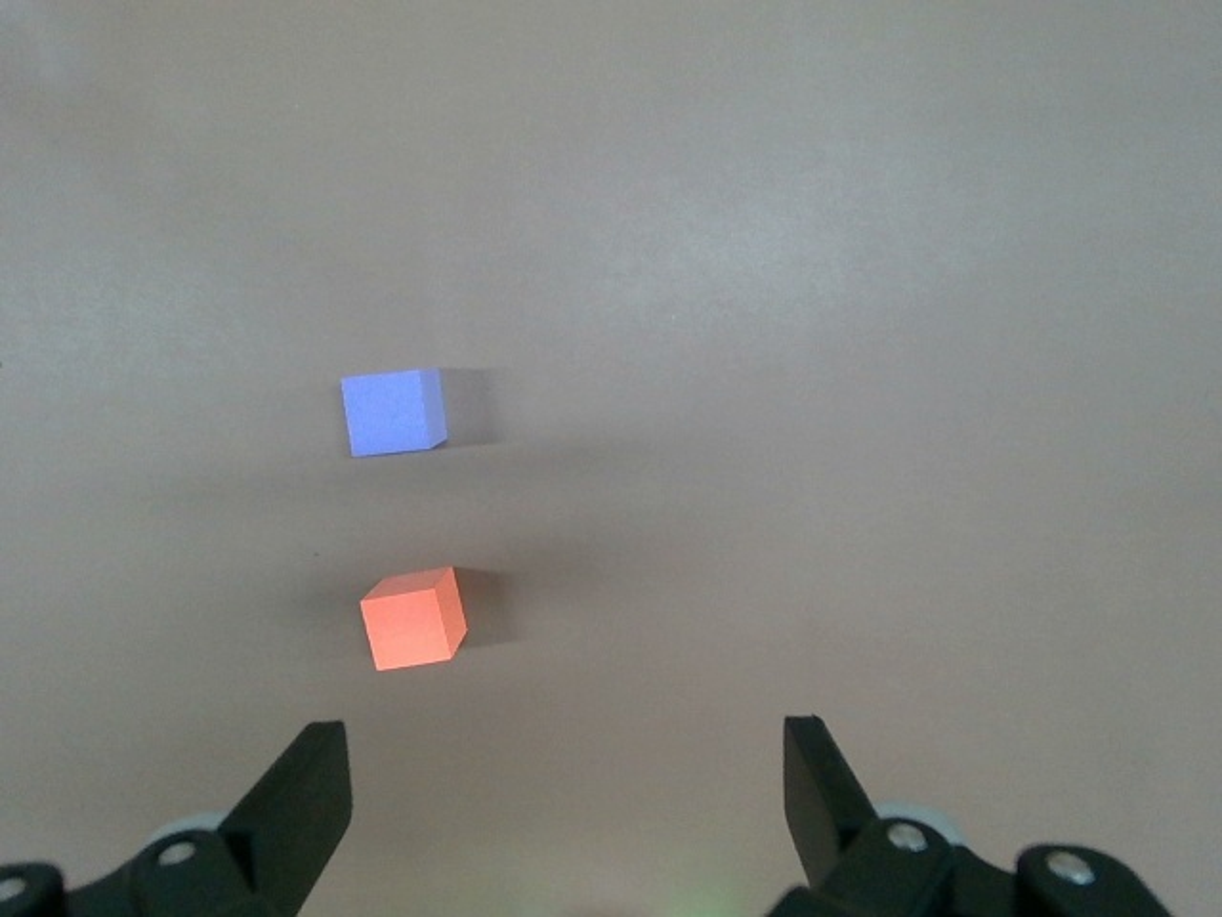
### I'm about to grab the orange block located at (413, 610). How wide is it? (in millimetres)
To fit around the orange block located at (413, 610), the fingers should spread 75mm.

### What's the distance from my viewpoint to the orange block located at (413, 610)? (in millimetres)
From where the picture was taken, the orange block located at (413, 610) is about 580mm away.

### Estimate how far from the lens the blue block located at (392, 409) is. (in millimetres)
The estimated depth of the blue block located at (392, 409) from the camera is 549mm.

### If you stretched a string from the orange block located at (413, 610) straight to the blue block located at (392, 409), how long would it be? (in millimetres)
A straight line from the orange block located at (413, 610) to the blue block located at (392, 409) would be 159mm long.

